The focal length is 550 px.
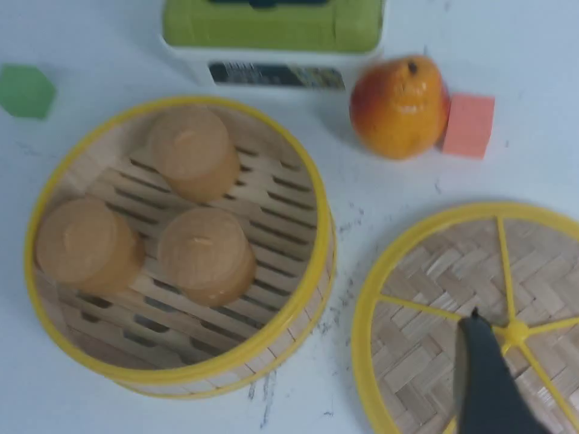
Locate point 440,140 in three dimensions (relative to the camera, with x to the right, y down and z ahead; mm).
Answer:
(132, -67, 471)

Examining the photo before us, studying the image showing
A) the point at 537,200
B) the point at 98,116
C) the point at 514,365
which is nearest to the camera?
the point at 514,365

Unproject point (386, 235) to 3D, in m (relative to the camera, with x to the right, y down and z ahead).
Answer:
(0.081, 0.016, 0.448)

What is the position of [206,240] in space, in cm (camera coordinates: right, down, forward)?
(-5.8, 1.6, 38.6)

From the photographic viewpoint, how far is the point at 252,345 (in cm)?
36.4

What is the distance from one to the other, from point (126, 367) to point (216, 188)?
0.15 metres

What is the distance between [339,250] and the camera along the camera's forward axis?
45.0cm

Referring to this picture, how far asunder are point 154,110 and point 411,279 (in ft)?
0.81

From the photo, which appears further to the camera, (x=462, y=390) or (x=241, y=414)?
(x=241, y=414)

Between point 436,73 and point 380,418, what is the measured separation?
0.831 feet

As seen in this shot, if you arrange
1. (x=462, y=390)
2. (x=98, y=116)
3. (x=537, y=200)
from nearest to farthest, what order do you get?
1. (x=462, y=390)
2. (x=537, y=200)
3. (x=98, y=116)

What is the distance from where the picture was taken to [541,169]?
446mm

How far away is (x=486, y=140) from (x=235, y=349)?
10.04 inches

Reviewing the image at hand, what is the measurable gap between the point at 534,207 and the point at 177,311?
285 millimetres

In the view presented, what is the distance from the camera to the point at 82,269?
40.1 cm

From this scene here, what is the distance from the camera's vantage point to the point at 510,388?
0.08 meters

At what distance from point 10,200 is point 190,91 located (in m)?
0.19

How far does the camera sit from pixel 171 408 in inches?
16.57

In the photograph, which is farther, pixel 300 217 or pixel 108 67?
pixel 108 67

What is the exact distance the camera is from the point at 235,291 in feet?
1.32

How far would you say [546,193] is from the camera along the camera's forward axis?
0.44 m

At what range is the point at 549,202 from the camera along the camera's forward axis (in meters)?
0.43

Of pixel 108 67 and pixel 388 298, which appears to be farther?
pixel 108 67
